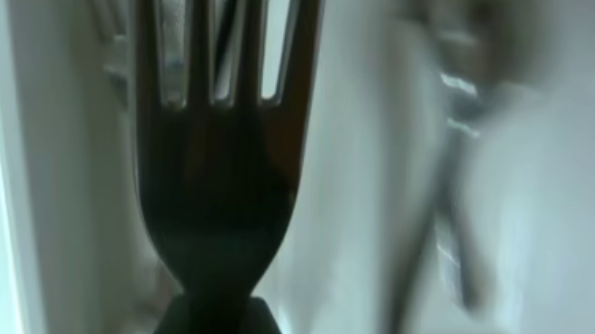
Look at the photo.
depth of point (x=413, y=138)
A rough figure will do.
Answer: 22 centimeters
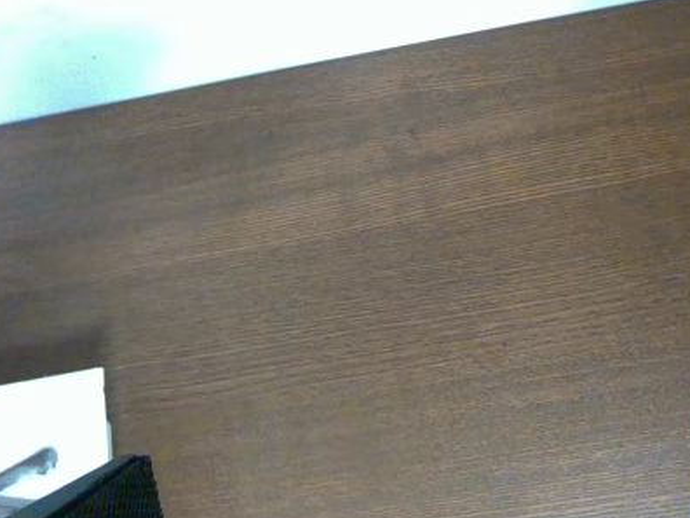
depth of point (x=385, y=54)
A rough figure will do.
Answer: 45 centimeters
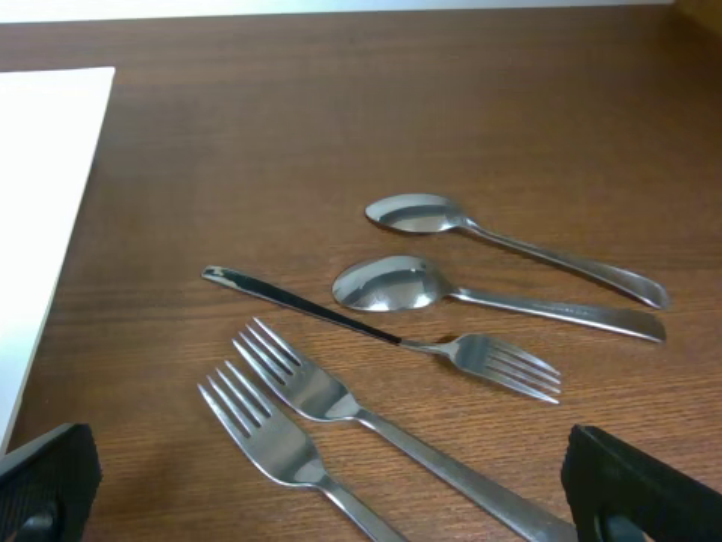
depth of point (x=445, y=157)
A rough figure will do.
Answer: 39 centimeters
